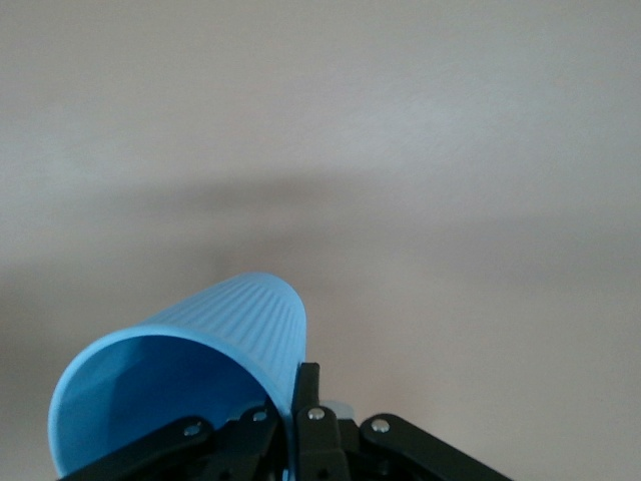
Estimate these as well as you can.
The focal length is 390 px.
Report the point-to-point distance between the spot at pixel 492,190 and the spot at pixel 361,138. I need it in centimeters.
Around 14.3 cm.

Report the point-to-point distance between the spot at pixel 551,127 and the spot at pixel 573,51. I need it in centimeters.
Around 7.0 cm.

Report the point-to-point distance between the spot at pixel 355,194 and the spot at pixel 410,439. I need it in centimeters.
Around 31.4 cm.

Distance of the spot at pixel 410,439 from the lens, in centimeters?
The spot at pixel 410,439 sits about 10.3 cm away.

From this vantage point, how far off is the spot at pixel 573,51, in centimeters?
Looks like 36.1 cm.

What's the camera depth reading for the spot at pixel 575,79, in centimeters?
Its depth is about 36.6 cm.

Find the depth of the spot at pixel 492,190. I need it in centimeters.
The depth is 39.2 cm.

Estimate how far from the lens the spot at pixel 361,138 is. I need it in centimeters.
The spot at pixel 361,138 sits about 38.8 cm away.

